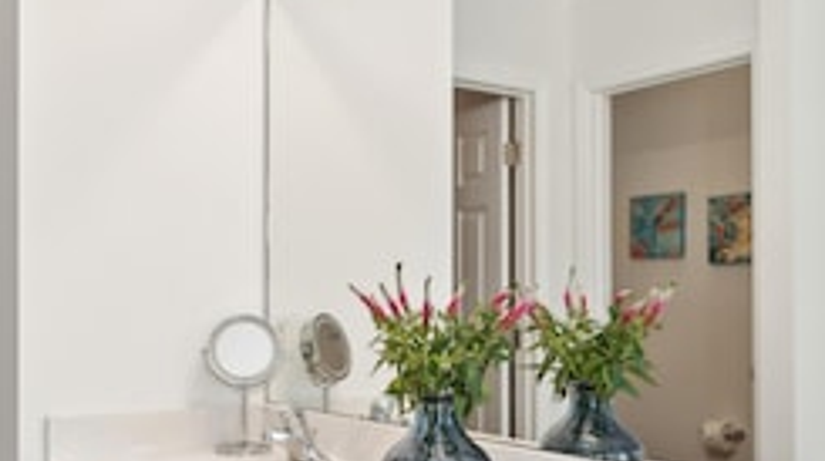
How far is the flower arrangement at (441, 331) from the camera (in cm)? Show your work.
Edges: (359, 304), (531, 305)
Actual size ≈ 29.3 cm
Size in pixels = √((531 - 359)² + (305 - 304)²) = 172 px
Focal length ≈ 1030 px
Depth = focal length · actual size / size in pixels = 1030 · 29.3 / 172 = 175.5 cm
